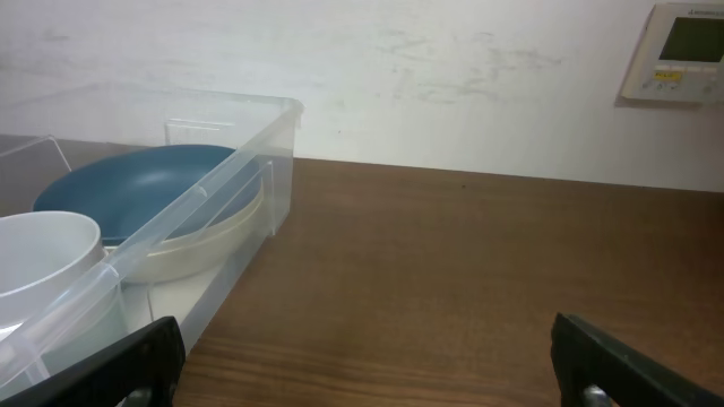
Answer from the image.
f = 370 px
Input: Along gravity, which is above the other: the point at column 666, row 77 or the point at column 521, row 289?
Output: The point at column 666, row 77 is higher.
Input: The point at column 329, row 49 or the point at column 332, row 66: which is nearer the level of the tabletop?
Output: The point at column 332, row 66 is lower.
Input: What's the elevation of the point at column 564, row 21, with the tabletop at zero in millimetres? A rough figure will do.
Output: Its height is 235 mm.
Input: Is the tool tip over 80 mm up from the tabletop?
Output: Yes
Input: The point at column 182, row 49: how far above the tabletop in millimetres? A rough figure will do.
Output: It's 165 mm up.
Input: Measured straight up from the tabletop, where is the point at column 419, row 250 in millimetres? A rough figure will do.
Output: Its height is 0 mm.
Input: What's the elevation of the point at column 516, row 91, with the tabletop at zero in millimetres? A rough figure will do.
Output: Its height is 137 mm.
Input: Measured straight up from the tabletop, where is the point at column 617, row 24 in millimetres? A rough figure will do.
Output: It's 236 mm up.
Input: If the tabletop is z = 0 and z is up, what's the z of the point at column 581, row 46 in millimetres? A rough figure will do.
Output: It's 205 mm up.
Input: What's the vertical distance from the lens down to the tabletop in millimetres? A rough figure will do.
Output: The camera is at 248 mm.
